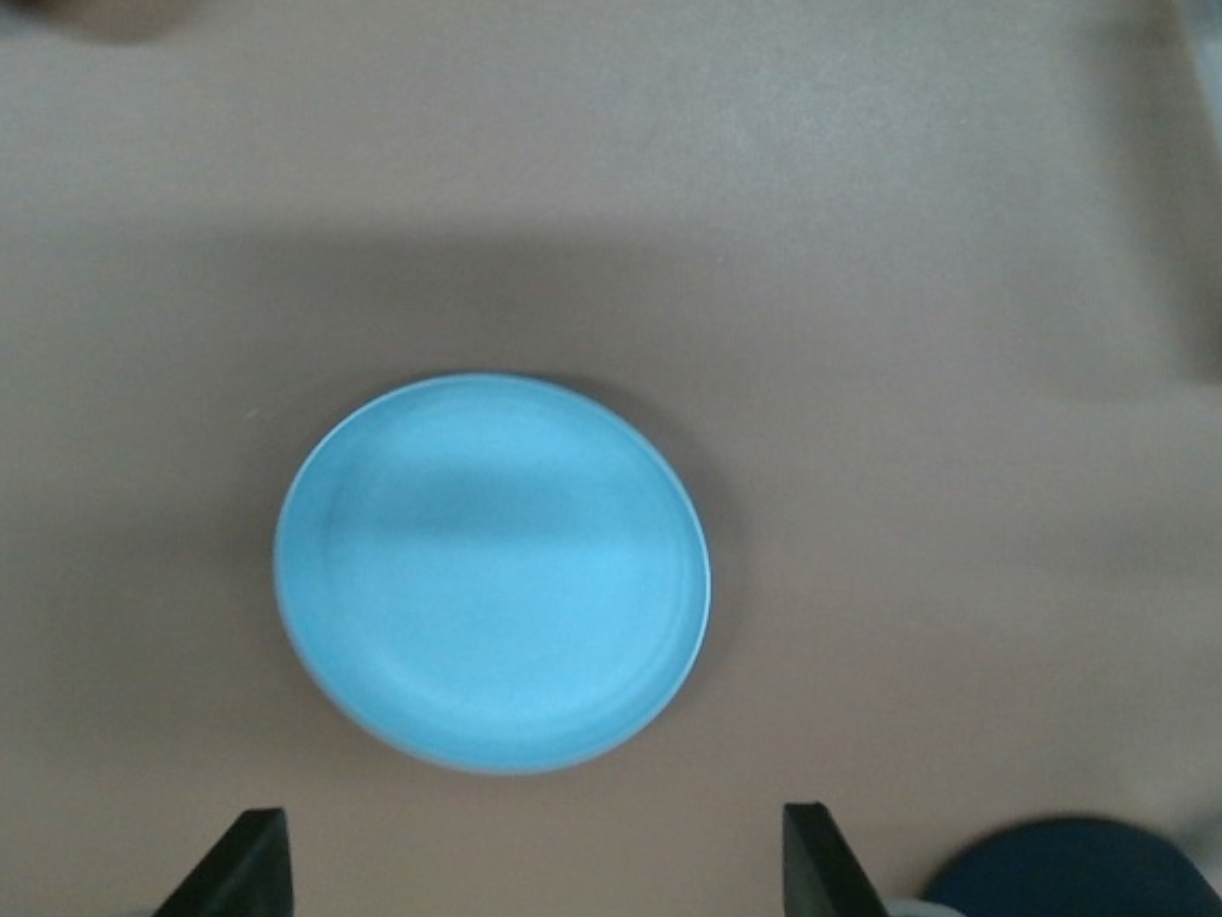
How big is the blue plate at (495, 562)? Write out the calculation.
True size: about 20.4 cm
Opposite edges: (276, 574), (707, 574)
Apparent size = 707 - 276 = 431 px
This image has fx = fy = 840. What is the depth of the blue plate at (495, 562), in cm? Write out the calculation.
Depth = focal length * true size / apparent size = 840 * 20.4 / 431 = 39.8 cm
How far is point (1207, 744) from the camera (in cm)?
41.8
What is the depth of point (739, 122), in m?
0.332
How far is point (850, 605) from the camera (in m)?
0.402
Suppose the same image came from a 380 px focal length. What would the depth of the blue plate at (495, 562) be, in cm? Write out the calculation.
Depth = focal length * true size / apparent size = 380 * 20.4 / 431 = 18.0 cm
